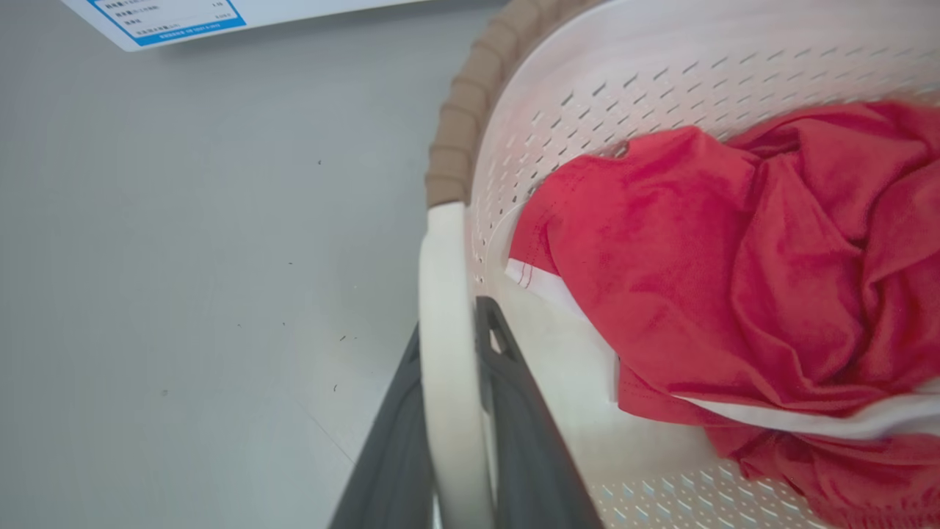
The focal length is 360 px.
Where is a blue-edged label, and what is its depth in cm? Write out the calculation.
Position in the image: (155, 20)
Endpoints: (114, 23), (244, 23)
Size in pixels = 244 - 114 = 130 px
Actual size ≈ 7.0 cm
Depth = focal length * actual size / size in pixels = 360 * 7.0 / 130 = 19.4 cm
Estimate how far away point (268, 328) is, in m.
0.255
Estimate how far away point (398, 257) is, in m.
0.259
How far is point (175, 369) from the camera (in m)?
0.252
